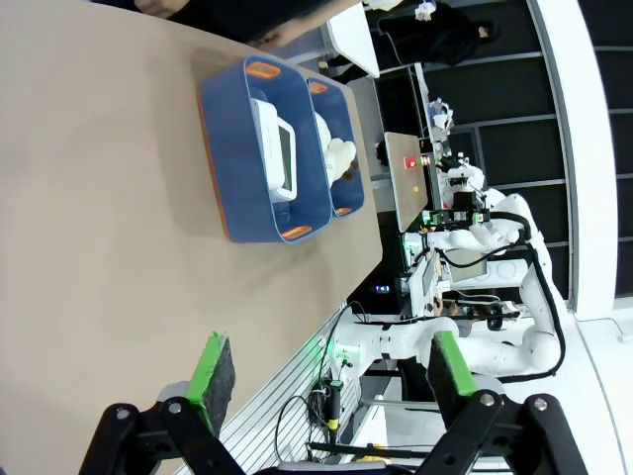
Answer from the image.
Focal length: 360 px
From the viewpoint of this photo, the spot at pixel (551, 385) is 2587 millimetres away.
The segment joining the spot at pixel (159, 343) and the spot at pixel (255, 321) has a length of 197 millimetres.
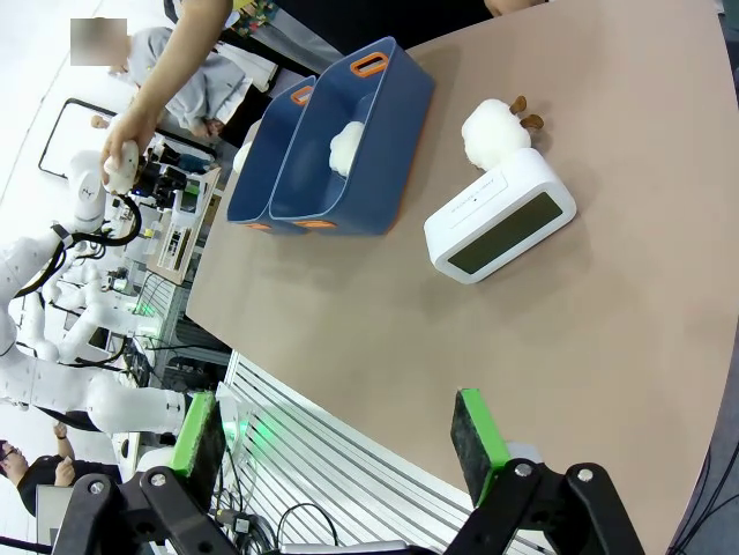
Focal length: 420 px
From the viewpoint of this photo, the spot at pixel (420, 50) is 626 millimetres away.
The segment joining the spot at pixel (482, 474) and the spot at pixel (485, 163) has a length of 374 millimetres.
